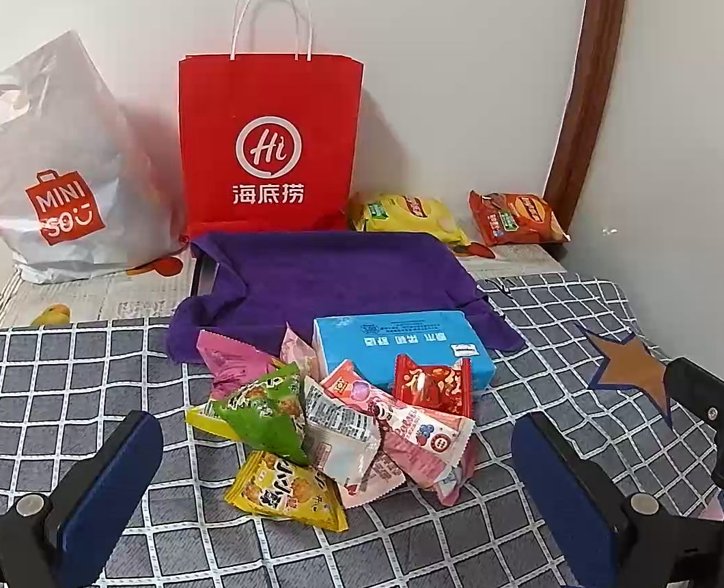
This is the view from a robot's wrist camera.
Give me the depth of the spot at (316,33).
52.5 centimetres
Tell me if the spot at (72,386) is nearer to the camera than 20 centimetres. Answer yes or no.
No
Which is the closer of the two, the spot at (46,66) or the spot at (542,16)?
The spot at (46,66)
